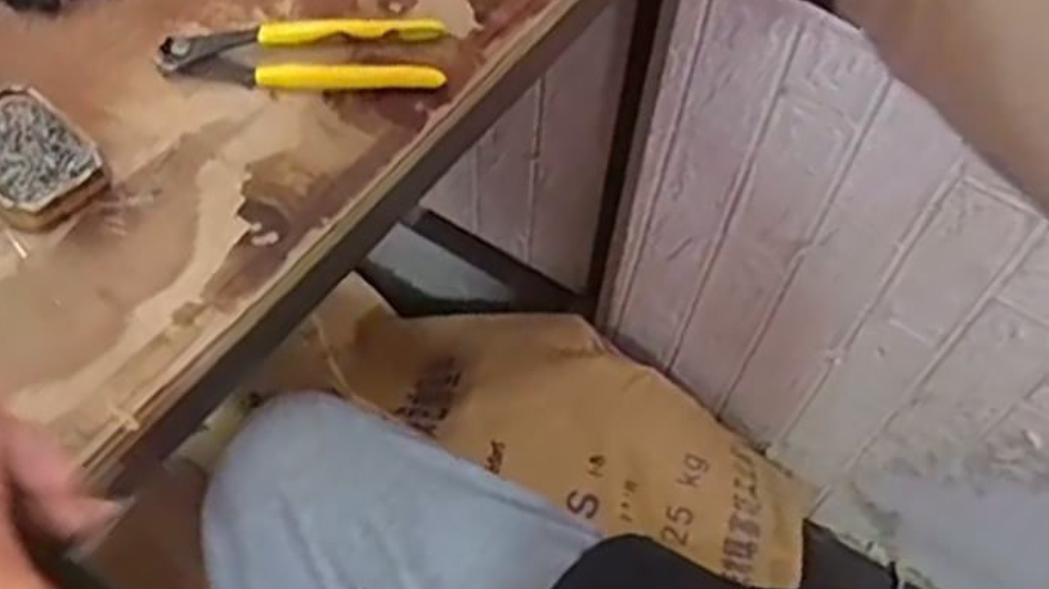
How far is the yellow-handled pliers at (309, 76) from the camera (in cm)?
60.0
